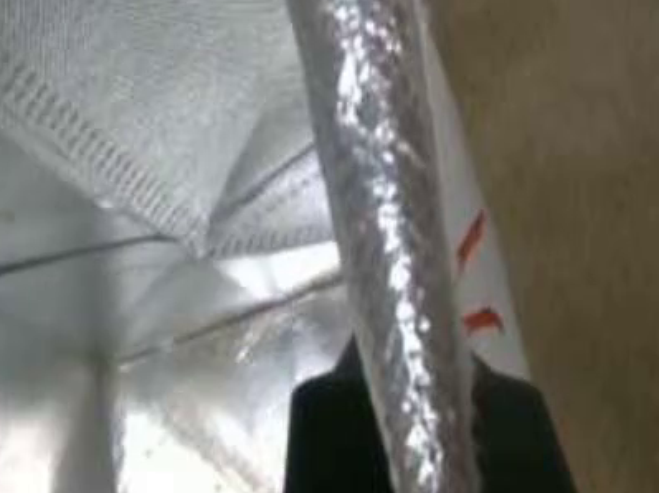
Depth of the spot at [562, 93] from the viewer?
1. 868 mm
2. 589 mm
1

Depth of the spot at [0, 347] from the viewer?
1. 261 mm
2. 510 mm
1

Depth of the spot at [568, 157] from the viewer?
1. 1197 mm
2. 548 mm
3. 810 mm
3

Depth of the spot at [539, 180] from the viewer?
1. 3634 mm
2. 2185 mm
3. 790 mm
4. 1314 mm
3

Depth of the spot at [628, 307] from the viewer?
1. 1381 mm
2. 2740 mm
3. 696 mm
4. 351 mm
3

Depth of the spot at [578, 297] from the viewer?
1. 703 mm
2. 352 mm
1

